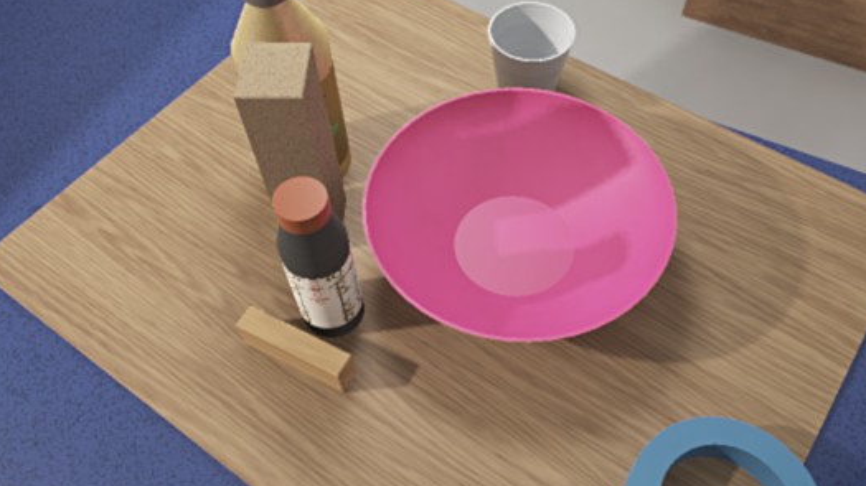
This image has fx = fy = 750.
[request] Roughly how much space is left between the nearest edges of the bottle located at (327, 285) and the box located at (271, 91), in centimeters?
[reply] ~2.9 cm
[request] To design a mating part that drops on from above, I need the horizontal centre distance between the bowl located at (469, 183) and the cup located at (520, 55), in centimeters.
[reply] ~16.1 cm
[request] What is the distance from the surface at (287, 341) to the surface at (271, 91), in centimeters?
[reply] ~15.8 cm
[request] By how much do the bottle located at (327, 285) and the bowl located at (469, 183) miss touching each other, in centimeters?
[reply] ~1.2 cm
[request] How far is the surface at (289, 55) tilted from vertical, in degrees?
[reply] ~90 degrees
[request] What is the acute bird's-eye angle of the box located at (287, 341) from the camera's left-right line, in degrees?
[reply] ~29 degrees
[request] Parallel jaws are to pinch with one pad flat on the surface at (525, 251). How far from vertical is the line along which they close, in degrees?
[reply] ~0 degrees
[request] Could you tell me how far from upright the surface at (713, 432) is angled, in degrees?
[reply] ~90 degrees
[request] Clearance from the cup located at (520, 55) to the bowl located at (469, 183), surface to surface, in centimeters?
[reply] ~2.4 cm
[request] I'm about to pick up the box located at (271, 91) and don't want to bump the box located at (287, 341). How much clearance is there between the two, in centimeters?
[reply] ~6.2 cm
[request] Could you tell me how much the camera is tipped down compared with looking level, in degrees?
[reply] ~56 degrees
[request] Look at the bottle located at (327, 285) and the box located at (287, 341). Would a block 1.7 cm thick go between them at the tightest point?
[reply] Nope
